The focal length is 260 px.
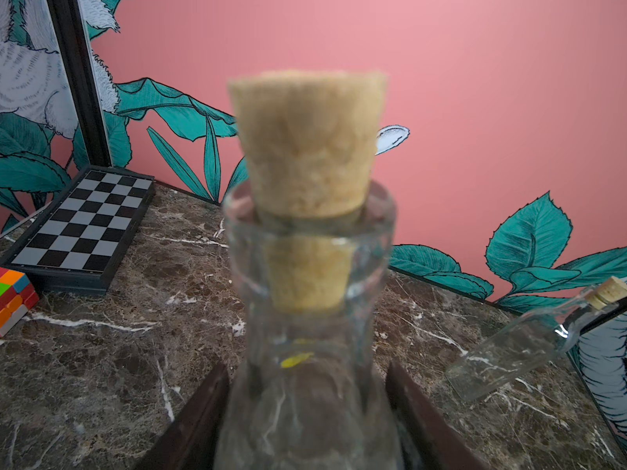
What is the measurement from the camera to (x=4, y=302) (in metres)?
0.31

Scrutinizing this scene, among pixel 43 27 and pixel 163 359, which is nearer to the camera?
pixel 163 359

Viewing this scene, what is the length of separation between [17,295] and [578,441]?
887 millimetres

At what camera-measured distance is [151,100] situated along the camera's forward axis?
0.51 m

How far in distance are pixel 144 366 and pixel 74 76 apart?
1.662 ft

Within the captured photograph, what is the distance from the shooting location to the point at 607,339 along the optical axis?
2.055ft

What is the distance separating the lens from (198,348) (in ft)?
1.26

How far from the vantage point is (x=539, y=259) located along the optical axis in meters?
0.60

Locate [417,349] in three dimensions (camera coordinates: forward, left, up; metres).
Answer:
(0.499, -0.191, -0.199)

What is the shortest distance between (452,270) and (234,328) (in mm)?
525

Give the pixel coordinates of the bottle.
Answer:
(309, 264)

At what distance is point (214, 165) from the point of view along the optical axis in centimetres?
57.5

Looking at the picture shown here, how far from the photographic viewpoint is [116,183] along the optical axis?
1.640ft

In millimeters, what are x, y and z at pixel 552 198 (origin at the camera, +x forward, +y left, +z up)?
(520, -460, 66)

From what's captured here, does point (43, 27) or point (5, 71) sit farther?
point (43, 27)

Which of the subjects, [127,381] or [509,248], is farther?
[509,248]

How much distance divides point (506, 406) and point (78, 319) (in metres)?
0.70

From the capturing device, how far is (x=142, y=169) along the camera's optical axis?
607 mm
